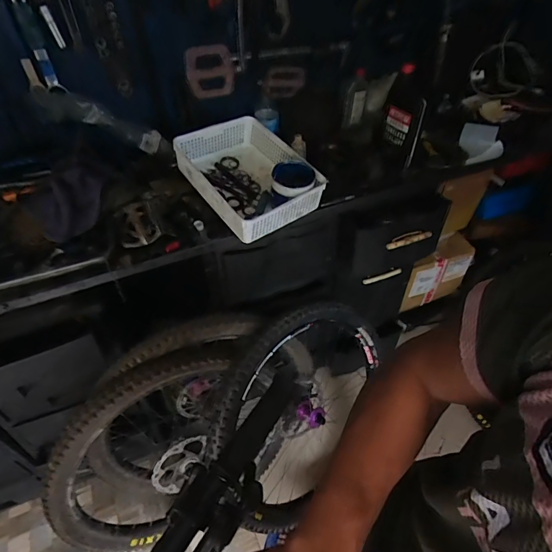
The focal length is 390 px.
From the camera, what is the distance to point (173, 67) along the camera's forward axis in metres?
1.05

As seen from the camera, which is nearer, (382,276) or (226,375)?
(226,375)

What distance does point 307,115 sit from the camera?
104.9 cm

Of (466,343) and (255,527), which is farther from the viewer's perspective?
(255,527)

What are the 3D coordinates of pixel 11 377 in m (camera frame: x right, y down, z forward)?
(-0.588, 0.225, 0.865)

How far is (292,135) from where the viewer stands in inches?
43.90

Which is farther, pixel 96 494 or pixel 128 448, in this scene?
pixel 96 494

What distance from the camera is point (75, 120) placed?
0.91 m

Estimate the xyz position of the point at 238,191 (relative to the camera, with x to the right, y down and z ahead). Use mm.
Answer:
(-96, -214, 989)

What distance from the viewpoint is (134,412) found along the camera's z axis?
1.13m

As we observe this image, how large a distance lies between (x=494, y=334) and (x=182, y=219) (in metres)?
0.79

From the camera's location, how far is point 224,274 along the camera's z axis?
101.9cm

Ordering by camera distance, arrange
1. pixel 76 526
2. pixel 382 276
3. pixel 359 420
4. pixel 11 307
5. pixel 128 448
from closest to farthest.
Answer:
pixel 359 420, pixel 11 307, pixel 76 526, pixel 128 448, pixel 382 276

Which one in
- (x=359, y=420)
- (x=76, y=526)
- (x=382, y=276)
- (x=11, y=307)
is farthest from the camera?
(x=382, y=276)

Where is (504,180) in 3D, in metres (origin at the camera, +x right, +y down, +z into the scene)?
(0.780, -0.327, 1.332)

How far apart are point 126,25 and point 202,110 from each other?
263mm

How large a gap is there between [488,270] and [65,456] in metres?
1.53

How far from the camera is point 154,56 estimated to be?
1.01m

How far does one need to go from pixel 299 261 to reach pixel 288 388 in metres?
0.64

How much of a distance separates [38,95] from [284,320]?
769 mm

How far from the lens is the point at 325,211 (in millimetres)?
998

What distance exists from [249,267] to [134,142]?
466 mm

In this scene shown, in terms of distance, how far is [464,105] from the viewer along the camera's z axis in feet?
4.14
